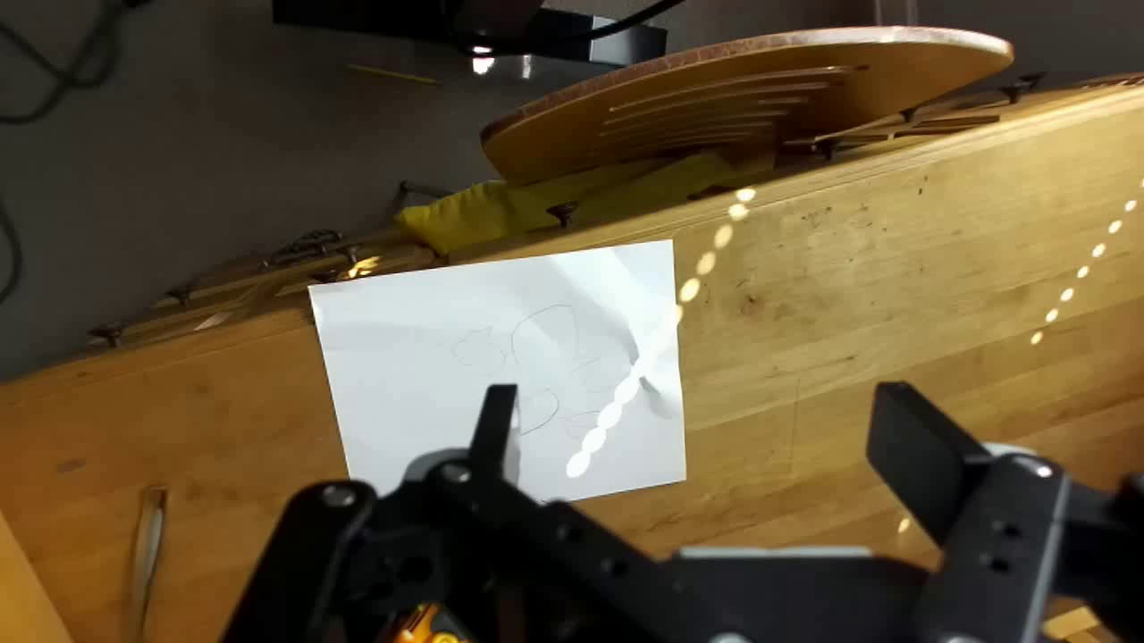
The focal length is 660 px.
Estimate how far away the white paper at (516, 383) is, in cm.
52.7
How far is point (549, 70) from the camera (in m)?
1.182
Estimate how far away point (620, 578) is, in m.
0.083
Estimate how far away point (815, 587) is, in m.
0.090
